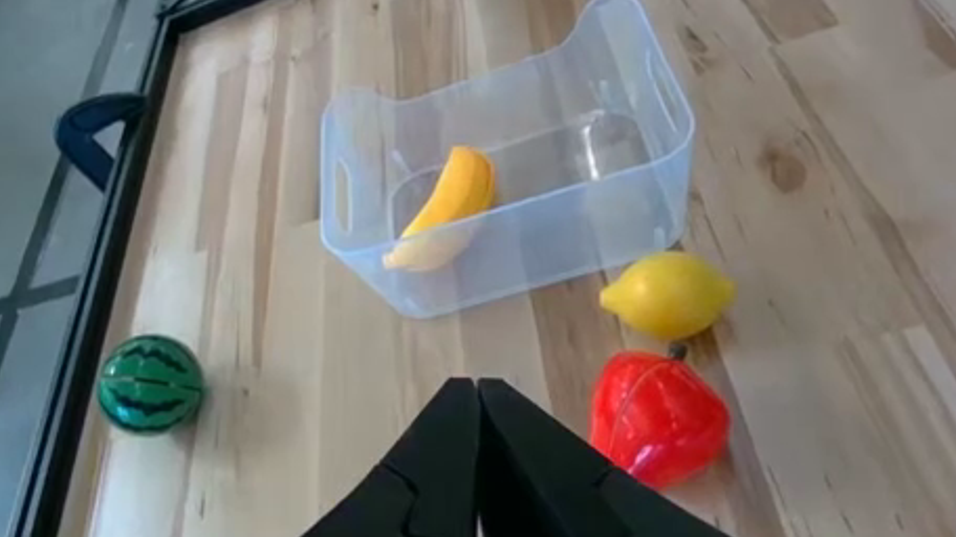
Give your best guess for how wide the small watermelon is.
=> 59 millimetres.
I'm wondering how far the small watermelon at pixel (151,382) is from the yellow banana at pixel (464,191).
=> 218 millimetres.
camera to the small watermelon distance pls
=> 401 millimetres.
